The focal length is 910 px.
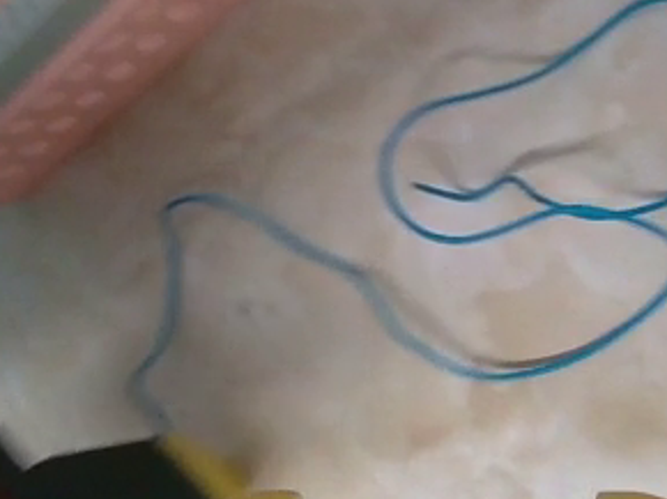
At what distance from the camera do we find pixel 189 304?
0.979ft

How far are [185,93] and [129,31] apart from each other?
4.4 cm

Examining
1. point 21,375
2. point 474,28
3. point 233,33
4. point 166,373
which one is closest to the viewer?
point 474,28

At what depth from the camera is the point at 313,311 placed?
0.273 metres

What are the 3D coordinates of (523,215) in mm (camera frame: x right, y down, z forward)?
(50, -9, 232)

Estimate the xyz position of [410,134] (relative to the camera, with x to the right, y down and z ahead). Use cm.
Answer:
(2.1, -3.2, 24.7)

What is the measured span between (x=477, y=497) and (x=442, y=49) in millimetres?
123

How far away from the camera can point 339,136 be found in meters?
0.260

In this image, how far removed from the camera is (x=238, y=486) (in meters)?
0.271

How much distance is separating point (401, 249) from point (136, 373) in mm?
112

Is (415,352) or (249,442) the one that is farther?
(249,442)

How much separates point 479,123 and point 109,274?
0.145 m

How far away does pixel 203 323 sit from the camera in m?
0.296

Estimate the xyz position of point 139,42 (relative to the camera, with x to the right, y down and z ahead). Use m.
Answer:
(-0.053, -0.058, 0.256)

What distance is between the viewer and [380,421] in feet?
0.867

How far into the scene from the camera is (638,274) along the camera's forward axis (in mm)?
218

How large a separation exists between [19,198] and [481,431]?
185 millimetres

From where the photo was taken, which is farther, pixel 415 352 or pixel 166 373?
pixel 166 373

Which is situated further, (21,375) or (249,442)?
(21,375)

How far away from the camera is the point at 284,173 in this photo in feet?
0.894

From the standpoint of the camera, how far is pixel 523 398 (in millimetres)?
239

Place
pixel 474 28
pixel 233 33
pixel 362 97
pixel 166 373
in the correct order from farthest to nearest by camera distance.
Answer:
pixel 166 373 > pixel 233 33 > pixel 362 97 > pixel 474 28

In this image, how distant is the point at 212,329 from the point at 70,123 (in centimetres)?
7.7
